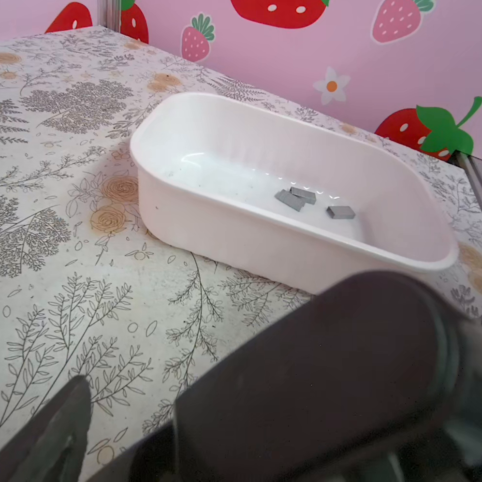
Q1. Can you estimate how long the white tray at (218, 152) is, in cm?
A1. 23.2 centimeters

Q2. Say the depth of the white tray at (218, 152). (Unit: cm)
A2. 35.0 centimeters

